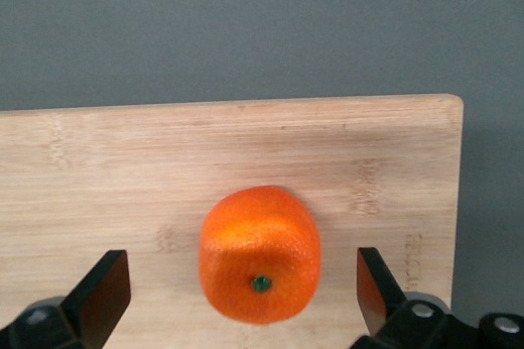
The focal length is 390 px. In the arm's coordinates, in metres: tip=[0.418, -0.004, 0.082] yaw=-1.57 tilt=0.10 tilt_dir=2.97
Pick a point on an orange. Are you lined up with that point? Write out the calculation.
Orange: pixel (260, 255)
Spot straight below the gripper: (248, 247)
Offset right in the picture ≈ 0.006 m
Offset up in the picture ≈ -0.005 m
Picture right, in the arm's axes = (cos(yaw), sin(yaw)) = (cos(-1.57), sin(-1.57)) = (0.001, -1.000)
Picture up, in the arm's axes = (-sin(yaw), cos(yaw)) = (1.000, 0.001)
Move = offset right × picture right + offset up × picture up = 0.006 × (0.001, -1.000) + (-0.005) × (1.000, 0.001) = (-0.005, -0.006) m
Target = tip + move = (0.418, -0.004) + (-0.005, -0.006) = (0.413, -0.010) m
Distance to move = √((-0.005)² + (-0.006)²) = 0.008 m
Lined up (within 0.02 m)? 0.008 < 0.02, so yes
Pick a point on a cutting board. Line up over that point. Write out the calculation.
Cutting board: pixel (49, 188)
Spot straight below the gripper: (248, 247)
Offset right in the picture ≈ -0.125 m
Offset up in the picture ≈ 0.013 m
Picture right, in the arm's axes = (cos(yaw), sin(yaw)) = (cos(-1.57), sin(-1.57)) = (0.001, -1.000)
Picture up, in the arm's axes = (-sin(yaw), cos(yaw)) = (1.000, 0.001)
Move = offset right × picture right + offset up × picture up = -0.125 × (0.001, -1.000) + 0.013 × (1.000, 0.001) = (0.013, 0.125) m
Target = tip + move = (0.418, -0.004) + (0.013, 0.125) = (0.431, 0.121) m
Distance to move = √(0.013² + 0.125²) = 0.126 m
Already lined up (within 0.02 m)? 0.126 ≥ 0.02, so no
